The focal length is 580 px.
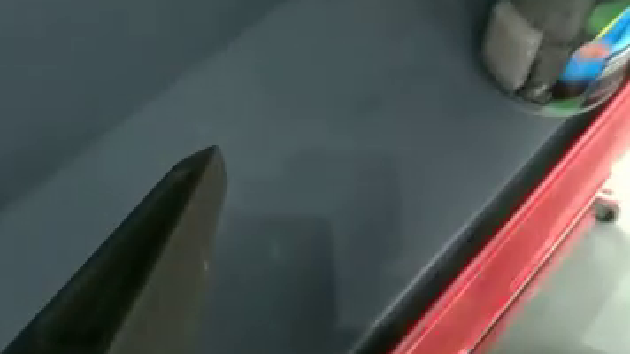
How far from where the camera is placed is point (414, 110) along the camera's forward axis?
25.4cm

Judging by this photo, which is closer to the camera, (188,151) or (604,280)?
(188,151)

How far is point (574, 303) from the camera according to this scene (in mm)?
1104

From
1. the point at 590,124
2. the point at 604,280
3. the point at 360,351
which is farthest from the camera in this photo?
the point at 604,280

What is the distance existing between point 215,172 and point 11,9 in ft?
0.73

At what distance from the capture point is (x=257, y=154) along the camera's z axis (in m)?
0.25

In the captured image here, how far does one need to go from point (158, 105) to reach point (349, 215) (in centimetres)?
9.9

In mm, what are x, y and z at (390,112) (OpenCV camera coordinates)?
(34, -28, 255)

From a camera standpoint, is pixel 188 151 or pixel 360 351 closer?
pixel 360 351

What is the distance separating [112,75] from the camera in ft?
0.91

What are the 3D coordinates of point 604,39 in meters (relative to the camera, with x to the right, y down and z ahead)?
(0.108, -0.051, 0.203)

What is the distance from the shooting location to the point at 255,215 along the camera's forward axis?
0.780 feet

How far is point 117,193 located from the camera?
248mm

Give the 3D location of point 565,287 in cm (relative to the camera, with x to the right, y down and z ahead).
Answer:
(51.3, 22.8, 111.8)

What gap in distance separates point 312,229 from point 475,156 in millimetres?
75

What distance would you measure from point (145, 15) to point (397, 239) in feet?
0.53

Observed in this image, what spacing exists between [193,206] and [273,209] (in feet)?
0.41

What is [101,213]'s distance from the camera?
0.24 meters

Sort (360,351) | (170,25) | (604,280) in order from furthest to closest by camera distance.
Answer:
(604,280)
(170,25)
(360,351)

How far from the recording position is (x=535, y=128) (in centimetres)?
24.4

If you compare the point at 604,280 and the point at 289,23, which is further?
the point at 604,280

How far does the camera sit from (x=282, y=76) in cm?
26.8

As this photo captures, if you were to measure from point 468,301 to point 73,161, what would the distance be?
0.17 metres
